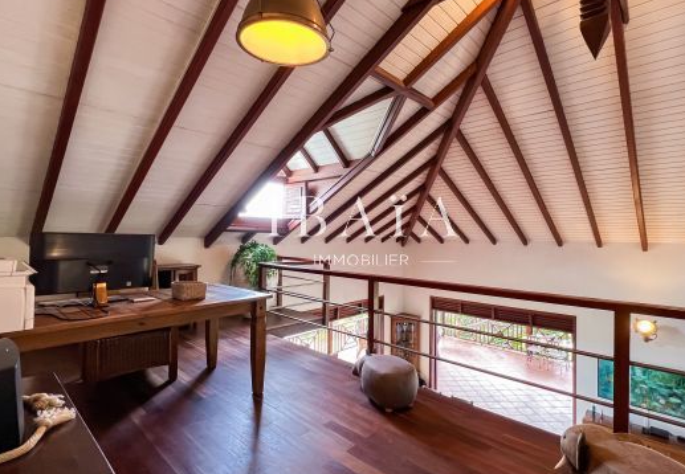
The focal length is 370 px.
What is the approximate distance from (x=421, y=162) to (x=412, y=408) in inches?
160

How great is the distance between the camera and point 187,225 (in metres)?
4.73

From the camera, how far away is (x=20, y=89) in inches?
100

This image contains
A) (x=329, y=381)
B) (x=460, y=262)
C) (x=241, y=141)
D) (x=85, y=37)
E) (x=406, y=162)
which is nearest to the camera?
(x=85, y=37)

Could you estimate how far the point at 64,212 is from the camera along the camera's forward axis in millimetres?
3688

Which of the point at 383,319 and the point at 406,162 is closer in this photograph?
the point at 406,162

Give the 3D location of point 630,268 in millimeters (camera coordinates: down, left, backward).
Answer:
(535, -4959, -6035)

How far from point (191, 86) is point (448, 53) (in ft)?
8.36

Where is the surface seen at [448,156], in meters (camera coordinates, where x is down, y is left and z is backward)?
(-1.29, -1.72, -5.78)

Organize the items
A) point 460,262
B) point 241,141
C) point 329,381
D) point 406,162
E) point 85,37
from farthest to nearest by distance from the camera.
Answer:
point 460,262
point 406,162
point 241,141
point 329,381
point 85,37

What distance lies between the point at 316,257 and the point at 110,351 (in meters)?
4.43

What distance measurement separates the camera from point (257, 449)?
2.03 meters

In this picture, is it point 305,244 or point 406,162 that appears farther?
point 305,244

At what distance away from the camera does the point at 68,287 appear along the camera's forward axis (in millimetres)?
1999

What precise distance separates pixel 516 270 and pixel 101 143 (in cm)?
722

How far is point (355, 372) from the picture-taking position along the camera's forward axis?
9.63 feet

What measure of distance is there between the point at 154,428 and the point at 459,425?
1854 mm

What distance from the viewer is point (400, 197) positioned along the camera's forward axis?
22.0ft

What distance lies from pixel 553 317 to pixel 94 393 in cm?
733

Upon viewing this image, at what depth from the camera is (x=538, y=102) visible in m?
4.28

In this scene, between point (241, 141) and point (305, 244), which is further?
point (305, 244)

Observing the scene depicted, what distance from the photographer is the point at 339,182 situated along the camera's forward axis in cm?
502

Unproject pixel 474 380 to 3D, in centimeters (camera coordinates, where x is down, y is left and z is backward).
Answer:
(318, -295, -796)
